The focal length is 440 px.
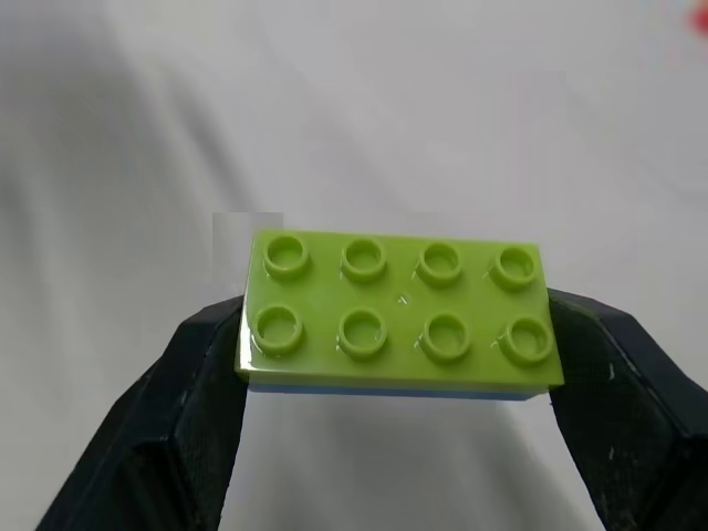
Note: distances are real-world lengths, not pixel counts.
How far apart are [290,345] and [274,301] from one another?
0.034ft

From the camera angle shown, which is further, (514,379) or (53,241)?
(53,241)

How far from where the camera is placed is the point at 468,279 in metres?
0.086

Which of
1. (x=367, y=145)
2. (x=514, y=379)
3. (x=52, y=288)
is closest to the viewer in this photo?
(x=514, y=379)

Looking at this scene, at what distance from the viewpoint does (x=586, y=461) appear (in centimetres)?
7.4

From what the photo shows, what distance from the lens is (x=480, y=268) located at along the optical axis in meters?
0.087

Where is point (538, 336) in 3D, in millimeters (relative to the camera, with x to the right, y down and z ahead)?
(36, 13, 82)

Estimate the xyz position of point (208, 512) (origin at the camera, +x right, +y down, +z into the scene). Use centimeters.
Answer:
(-2.1, 3.8, 6.6)

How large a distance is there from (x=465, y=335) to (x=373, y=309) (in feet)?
0.055

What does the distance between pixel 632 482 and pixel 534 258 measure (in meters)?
0.042

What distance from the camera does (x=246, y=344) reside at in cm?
7.6

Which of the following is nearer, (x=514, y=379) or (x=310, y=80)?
(x=514, y=379)

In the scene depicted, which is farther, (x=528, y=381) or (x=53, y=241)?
(x=53, y=241)

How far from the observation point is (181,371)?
0.215 ft

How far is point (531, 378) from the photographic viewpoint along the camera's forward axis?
78 mm

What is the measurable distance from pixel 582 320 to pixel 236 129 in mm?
195

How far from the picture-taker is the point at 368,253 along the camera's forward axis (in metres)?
0.088

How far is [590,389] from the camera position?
73mm

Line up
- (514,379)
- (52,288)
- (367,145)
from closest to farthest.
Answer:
(514,379) < (52,288) < (367,145)

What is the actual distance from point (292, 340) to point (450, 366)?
0.029 meters

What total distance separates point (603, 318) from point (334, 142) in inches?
7.02

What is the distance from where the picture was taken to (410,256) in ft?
0.285

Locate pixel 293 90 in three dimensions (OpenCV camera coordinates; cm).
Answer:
(-3.1, -10.0, 24.8)
